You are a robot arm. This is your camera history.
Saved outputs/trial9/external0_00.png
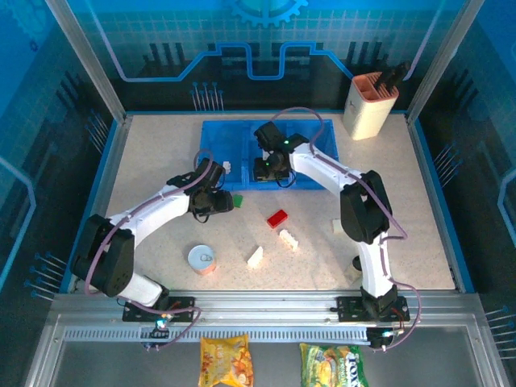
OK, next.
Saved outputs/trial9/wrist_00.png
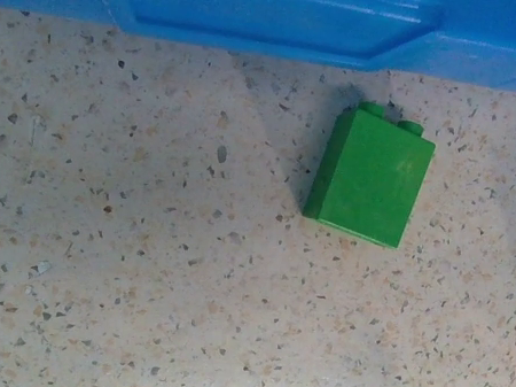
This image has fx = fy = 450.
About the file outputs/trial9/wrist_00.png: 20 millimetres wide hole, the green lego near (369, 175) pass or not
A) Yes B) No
B
